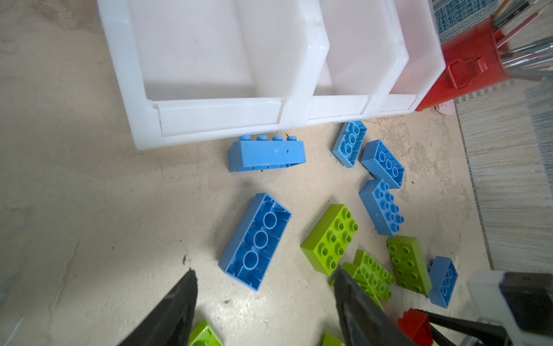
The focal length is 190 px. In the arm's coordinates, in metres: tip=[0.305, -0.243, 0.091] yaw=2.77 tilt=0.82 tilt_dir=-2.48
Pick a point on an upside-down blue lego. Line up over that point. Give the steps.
Upside-down blue lego: at (255, 241)
Going straight down, the gripper lands at: (225, 256)
Error right in the picture ≈ 0.026 m
Error up in the picture ≈ 0.008 m
Picture right, in the arm's axes = (cos(yaw), sin(yaw)) = (cos(2.77), sin(2.77)) = (-0.932, 0.363)
Picture up, in the arm's axes = (-sin(yaw), cos(yaw)) = (-0.363, -0.932)
Move = error right · picture right + error up · picture up = 0.026 · (-0.932, 0.363) + 0.008 · (-0.363, -0.932) = (-0.027, 0.002) m
Goal = tip + move = (0.305, -0.243) + (-0.027, 0.002) = (0.278, -0.241) m
Distance to move = √((-0.027)² + 0.002²) = 0.027 m
Lined up before moving (within 0.02 m)? 0.027 ≥ 0.02, so no
